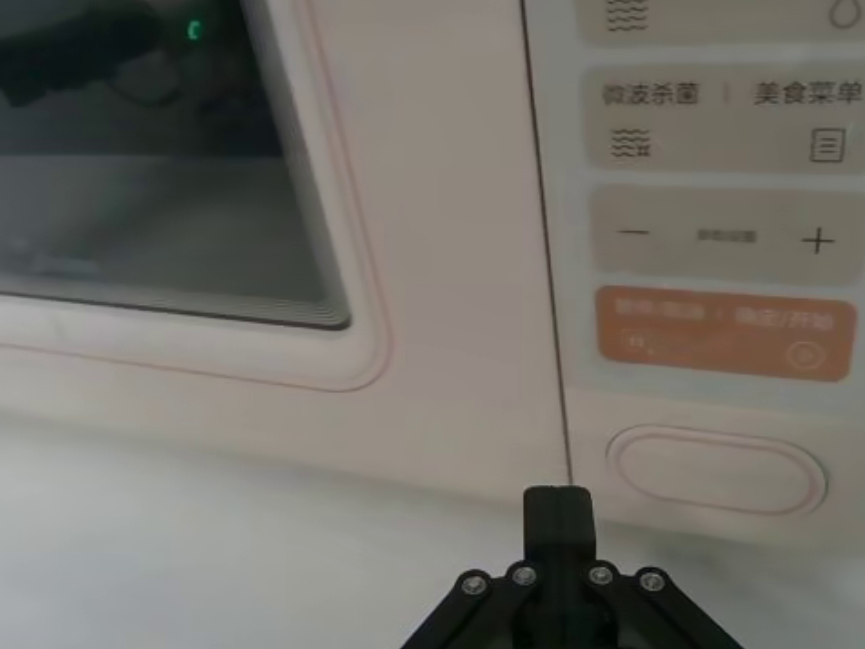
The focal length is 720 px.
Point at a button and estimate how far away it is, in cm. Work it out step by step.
Position in the image: (700, 468)
Edges: (607, 454), (826, 487)
Apparent span = √((826 - 607)² + (487 - 454)²) = 221 px
Physical span ≈ 5.7 cm
Distance from the camera = focal length · physical span / apparent span = 720 · 5.7 / 221 = 18.6 cm
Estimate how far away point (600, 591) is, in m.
0.142
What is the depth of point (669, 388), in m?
0.181
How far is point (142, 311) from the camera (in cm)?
23.9
